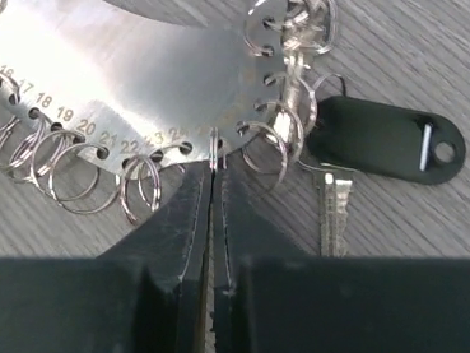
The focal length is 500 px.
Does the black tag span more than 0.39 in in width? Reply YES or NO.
YES
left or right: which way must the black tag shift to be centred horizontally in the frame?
Left
